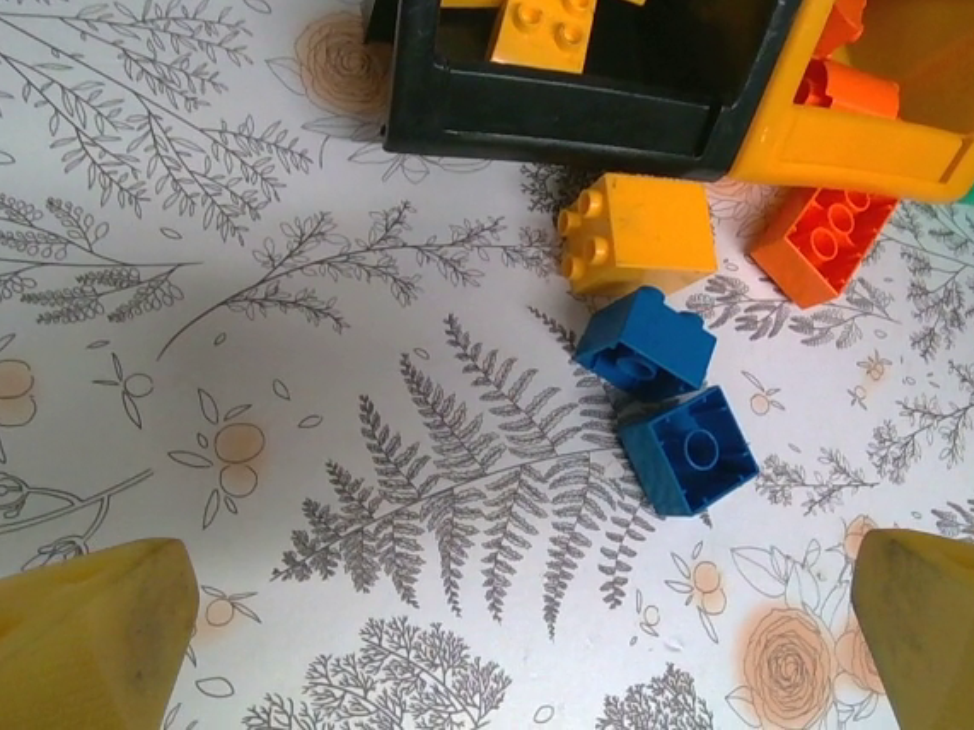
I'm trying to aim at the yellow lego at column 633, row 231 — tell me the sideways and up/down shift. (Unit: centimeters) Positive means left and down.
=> (-3.6, -0.6)
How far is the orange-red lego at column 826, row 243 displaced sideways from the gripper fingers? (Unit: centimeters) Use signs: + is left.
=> -11.9
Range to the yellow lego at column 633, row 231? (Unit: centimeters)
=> 20.9
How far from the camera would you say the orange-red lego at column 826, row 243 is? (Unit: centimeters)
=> 25.5
